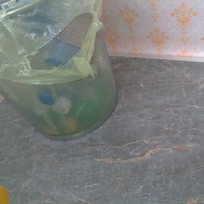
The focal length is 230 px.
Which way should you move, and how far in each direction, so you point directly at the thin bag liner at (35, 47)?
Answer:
115 millimetres left and 15 millimetres up.
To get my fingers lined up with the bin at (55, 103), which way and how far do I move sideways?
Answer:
Best guess: 124 millimetres left.
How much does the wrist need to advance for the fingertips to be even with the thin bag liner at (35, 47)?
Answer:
About 230 millimetres.
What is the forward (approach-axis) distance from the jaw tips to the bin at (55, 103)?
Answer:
I'd say 303 millimetres.
